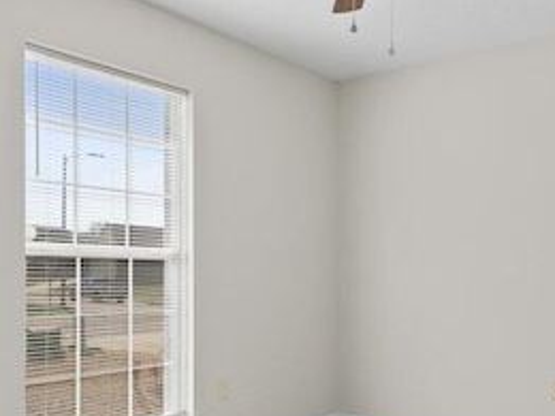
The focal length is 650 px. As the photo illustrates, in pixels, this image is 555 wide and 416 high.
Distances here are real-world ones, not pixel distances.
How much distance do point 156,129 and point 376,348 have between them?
7.10ft

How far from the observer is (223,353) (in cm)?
407

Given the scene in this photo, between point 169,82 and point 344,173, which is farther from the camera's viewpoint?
point 344,173

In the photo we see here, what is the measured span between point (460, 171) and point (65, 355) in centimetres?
265

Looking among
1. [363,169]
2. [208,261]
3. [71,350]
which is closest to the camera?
[71,350]

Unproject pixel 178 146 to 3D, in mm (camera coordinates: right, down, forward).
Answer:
(-557, -347, 4021)

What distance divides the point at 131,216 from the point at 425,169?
200cm

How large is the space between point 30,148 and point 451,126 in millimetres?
2569

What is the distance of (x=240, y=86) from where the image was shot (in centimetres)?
436

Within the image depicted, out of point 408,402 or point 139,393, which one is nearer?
point 139,393

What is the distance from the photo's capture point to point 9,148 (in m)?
3.24

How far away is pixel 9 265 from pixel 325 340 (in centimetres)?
237

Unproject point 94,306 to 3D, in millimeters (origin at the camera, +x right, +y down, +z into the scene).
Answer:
(-924, 524, 3515)

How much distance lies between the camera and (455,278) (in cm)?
425

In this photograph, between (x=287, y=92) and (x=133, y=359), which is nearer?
(x=133, y=359)

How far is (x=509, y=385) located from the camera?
12.8ft

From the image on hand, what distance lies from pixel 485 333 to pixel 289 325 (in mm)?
1356

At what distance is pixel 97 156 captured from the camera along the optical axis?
3.62 m

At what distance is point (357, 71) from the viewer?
4.85 meters

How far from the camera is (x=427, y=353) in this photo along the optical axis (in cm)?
435

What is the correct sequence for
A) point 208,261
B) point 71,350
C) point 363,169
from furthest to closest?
point 363,169
point 208,261
point 71,350

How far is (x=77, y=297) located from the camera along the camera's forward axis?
345cm

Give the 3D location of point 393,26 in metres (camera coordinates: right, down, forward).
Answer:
(0.71, -1.07, 3.94)
